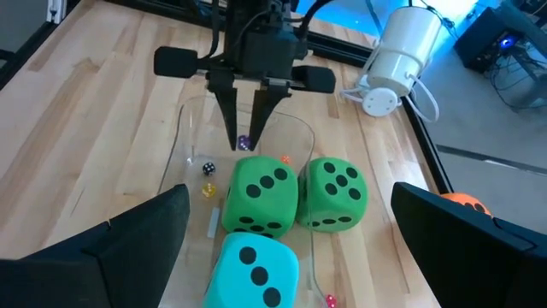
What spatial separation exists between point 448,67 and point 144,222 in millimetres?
3730

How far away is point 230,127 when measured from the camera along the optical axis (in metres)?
0.30

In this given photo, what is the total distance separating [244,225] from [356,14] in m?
3.38

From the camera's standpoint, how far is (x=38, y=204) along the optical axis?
12.47 inches

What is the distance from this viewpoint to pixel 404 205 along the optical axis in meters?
0.10

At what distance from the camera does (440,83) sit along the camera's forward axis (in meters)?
2.78

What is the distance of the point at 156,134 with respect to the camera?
41.7cm

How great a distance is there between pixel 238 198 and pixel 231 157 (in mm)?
137

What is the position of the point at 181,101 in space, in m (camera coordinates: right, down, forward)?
(-0.151, -0.088, 0.468)

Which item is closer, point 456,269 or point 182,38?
point 456,269

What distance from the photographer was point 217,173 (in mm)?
408

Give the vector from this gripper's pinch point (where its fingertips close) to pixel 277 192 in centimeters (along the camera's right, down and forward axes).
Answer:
(-0.4, 2.6, 21.0)

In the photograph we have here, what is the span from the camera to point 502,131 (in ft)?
8.46

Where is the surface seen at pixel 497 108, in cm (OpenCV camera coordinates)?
(229.9, -46.6, 281.3)

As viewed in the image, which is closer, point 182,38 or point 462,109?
point 182,38

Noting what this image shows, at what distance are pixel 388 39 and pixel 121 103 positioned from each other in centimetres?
50.1

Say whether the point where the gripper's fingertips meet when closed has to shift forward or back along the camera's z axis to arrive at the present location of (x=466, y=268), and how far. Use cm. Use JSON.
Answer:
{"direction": "back", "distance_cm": 3.6}

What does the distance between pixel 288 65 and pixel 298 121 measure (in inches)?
11.14

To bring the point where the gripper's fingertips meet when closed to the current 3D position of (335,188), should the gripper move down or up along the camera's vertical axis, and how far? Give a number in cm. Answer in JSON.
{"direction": "down", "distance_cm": 2.5}

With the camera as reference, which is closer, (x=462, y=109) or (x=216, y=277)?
(x=216, y=277)

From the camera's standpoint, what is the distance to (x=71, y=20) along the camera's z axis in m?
0.51

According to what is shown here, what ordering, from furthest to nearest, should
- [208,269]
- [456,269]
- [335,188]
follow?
[335,188], [208,269], [456,269]

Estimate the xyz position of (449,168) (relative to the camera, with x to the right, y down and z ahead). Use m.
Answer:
(1.303, 0.110, 2.031)

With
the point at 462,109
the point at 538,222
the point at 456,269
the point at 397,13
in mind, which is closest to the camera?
the point at 456,269

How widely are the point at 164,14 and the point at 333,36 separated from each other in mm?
414

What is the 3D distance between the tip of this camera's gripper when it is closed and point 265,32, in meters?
0.17

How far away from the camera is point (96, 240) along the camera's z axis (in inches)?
2.53
